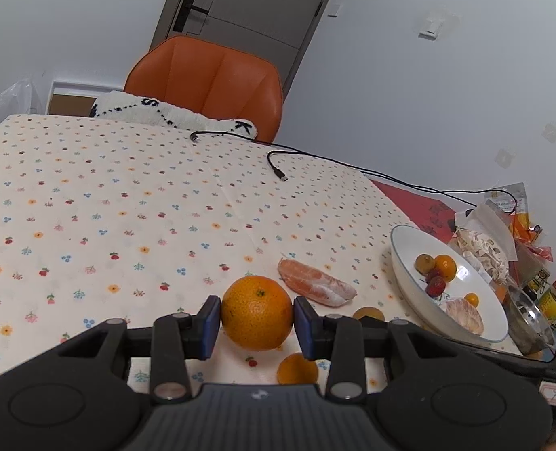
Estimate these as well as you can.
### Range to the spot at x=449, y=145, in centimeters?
92.7 cm

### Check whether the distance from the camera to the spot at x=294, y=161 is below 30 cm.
no

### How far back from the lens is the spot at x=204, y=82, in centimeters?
83.0 cm

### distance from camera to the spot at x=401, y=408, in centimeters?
5.1 cm

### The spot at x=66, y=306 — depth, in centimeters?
14.7 cm

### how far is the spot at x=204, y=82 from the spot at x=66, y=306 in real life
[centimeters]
84.7 cm

